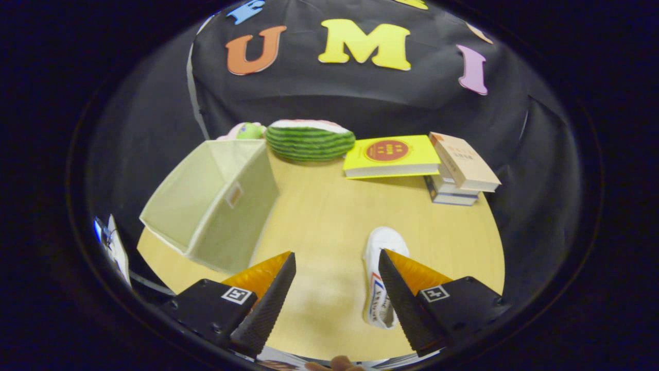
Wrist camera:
Point 282,74 has a depth from the camera of 0.519 m.
Point 317,70 sits 0.490 m from the camera.
Point 362,224 lies at roughly 0.336 m from the camera.
The image puts point 383,79 at a depth of 0.471 m.
Relative to the camera, point 262,301 sits at a depth of 0.065 m.
